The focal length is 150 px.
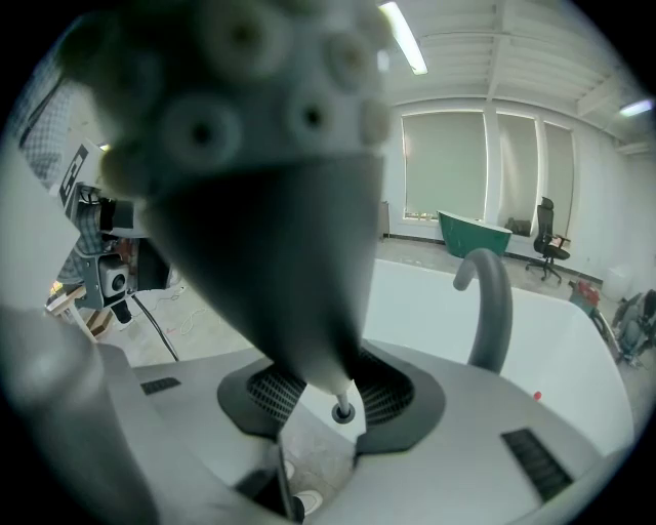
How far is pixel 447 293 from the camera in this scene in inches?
25.63

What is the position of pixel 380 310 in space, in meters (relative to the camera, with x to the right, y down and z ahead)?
(0.301, 0.297, 0.885)

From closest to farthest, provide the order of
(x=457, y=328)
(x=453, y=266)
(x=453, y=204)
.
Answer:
(x=457, y=328), (x=453, y=266), (x=453, y=204)

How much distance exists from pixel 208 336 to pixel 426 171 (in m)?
4.226

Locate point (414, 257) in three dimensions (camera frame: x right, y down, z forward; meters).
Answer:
(1.369, -0.053, 2.346)

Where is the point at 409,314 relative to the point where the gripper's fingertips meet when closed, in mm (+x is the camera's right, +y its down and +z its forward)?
(443, 243, 672)

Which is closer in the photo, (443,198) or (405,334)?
(405,334)

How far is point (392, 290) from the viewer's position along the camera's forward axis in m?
0.834

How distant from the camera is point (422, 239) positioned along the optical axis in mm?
3025

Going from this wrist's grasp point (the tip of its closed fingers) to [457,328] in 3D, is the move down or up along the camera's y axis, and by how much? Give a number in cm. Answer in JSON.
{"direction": "down", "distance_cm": 29.3}

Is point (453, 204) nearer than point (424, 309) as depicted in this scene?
No

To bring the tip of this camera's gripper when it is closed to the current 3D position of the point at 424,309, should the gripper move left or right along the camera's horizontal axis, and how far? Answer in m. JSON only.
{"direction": "right", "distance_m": 0.504}

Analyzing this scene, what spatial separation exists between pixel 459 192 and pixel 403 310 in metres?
3.061

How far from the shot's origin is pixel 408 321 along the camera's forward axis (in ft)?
2.571

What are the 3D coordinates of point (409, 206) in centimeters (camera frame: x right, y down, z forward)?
(173.2, -120.7, 308.8)

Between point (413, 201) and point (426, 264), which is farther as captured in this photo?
point (413, 201)

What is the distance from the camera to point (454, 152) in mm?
2089

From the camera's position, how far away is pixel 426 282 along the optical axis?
0.714 m

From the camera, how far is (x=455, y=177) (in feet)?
7.472

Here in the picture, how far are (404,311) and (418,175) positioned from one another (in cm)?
315.0

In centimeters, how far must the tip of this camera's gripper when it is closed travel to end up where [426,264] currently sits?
247.5

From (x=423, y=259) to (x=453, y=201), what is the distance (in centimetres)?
151.9

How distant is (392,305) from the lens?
2.756 feet

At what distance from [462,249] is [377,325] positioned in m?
2.282

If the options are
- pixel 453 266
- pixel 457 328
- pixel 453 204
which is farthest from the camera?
pixel 453 204

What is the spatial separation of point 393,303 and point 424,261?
1742 mm

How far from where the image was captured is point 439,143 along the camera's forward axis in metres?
2.188
